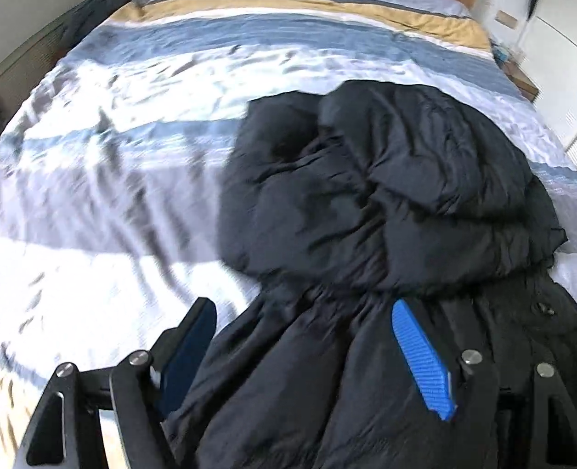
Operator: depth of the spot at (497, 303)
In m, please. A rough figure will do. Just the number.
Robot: 0.25
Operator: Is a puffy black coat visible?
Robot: yes
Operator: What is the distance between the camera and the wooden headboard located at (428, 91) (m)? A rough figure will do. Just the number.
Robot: can't see any wooden headboard
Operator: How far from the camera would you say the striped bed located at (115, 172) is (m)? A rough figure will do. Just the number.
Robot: 0.38
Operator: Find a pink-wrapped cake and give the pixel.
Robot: no pink-wrapped cake in this image
